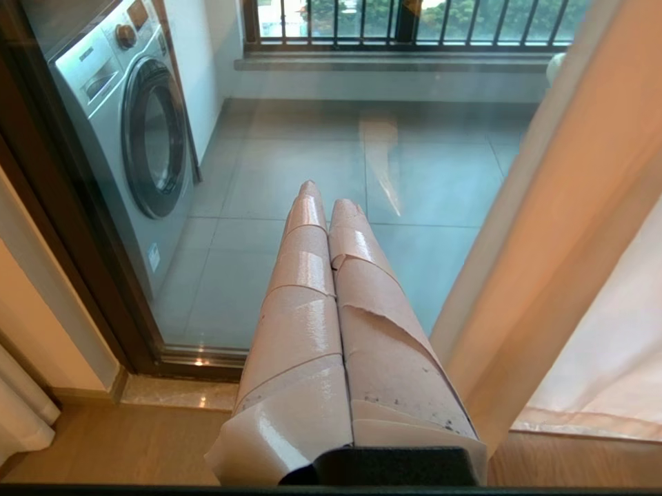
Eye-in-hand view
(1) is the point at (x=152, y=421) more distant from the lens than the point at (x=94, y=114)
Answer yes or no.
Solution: Yes
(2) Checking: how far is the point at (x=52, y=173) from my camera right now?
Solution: I'd estimate 76.0 cm.
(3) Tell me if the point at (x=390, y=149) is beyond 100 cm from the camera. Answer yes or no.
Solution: No
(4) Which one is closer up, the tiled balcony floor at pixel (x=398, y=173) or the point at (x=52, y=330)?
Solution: The tiled balcony floor at pixel (x=398, y=173) is closer to the camera.
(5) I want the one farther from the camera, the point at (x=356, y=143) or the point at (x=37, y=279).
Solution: I'd go with the point at (x=37, y=279).
